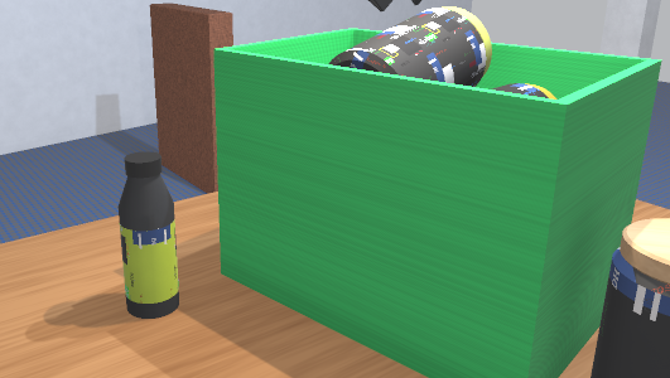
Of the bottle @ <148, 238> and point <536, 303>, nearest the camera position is point <536, 303>.
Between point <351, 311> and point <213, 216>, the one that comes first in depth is point <351, 311>.
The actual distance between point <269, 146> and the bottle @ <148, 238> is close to 13 cm.
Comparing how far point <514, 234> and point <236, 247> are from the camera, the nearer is point <514, 234>.
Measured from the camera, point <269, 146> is 53 cm away.
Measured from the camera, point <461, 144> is 42 cm away.
